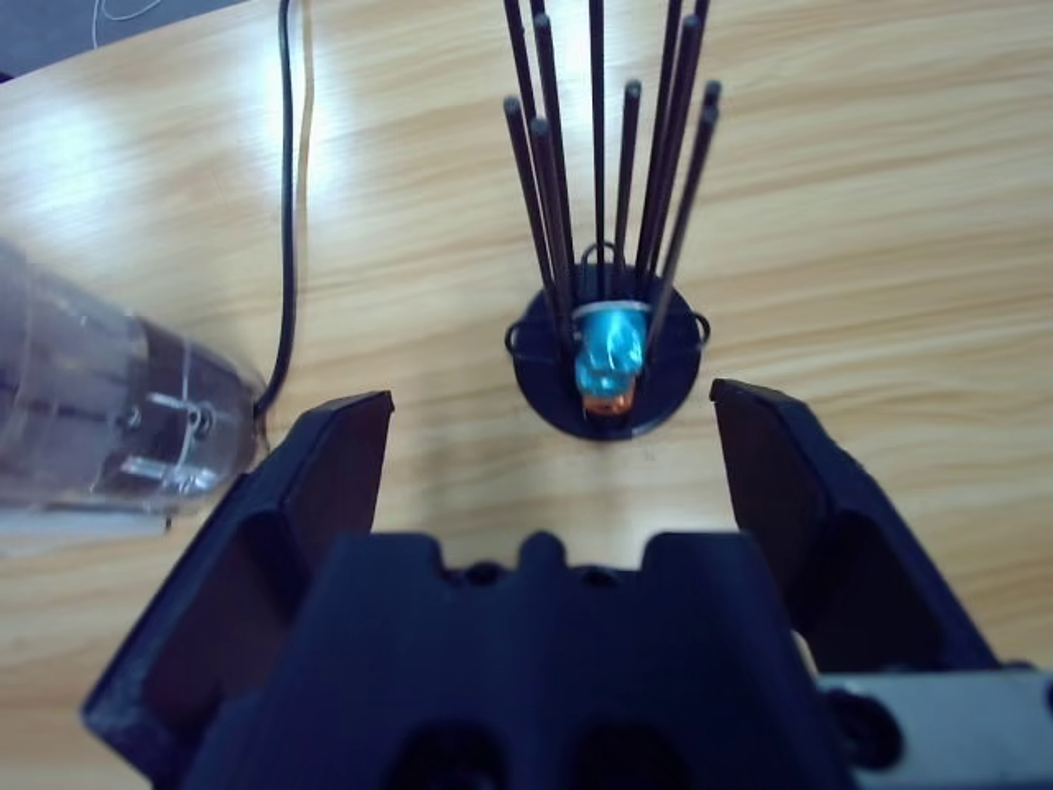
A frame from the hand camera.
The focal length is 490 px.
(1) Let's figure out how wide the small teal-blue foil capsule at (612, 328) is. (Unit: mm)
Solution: 28mm
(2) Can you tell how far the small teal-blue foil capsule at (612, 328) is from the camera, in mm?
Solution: 201mm
